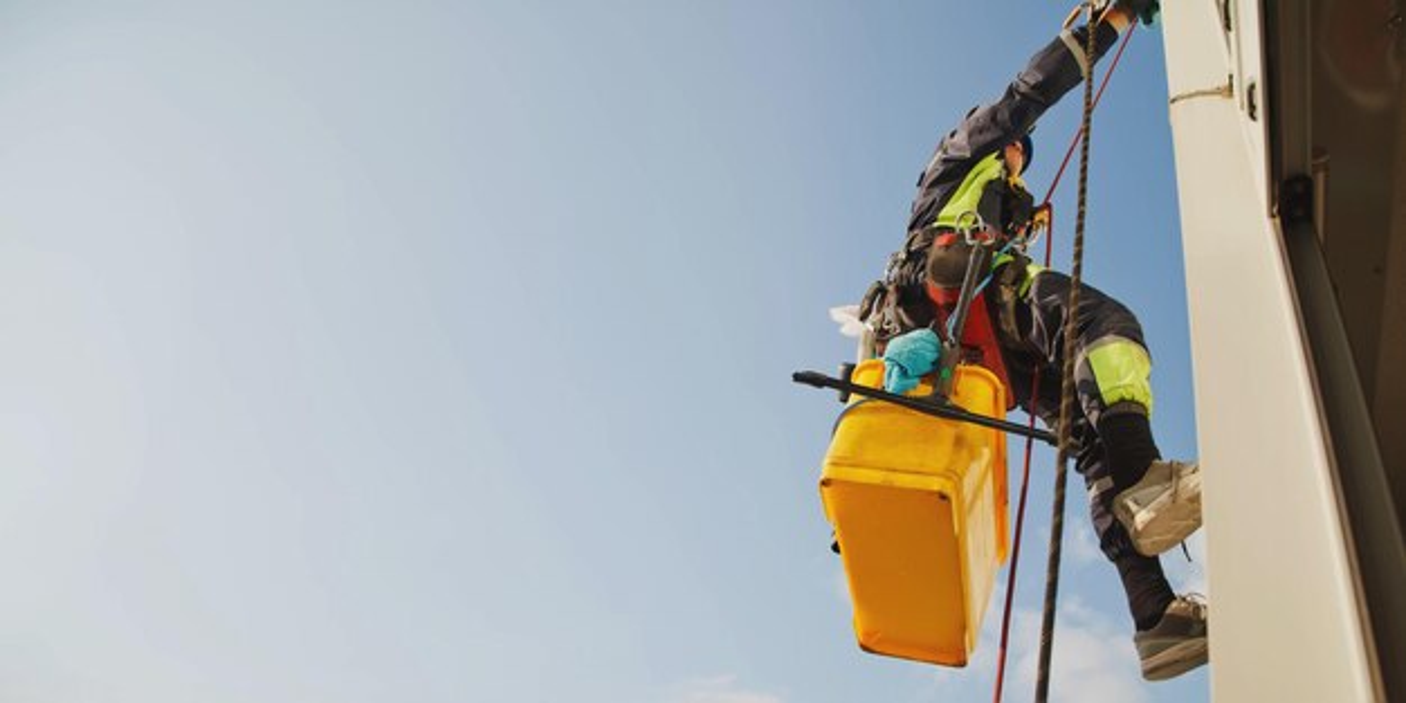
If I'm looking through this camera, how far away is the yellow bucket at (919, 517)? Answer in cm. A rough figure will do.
201 centimeters
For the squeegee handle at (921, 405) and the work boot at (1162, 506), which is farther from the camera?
the squeegee handle
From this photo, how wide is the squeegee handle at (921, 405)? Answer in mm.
25 millimeters
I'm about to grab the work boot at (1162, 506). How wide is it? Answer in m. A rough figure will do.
0.12 meters
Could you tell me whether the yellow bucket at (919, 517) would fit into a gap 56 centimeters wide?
yes
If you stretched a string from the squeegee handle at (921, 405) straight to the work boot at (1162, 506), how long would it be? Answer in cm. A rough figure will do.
45 centimeters
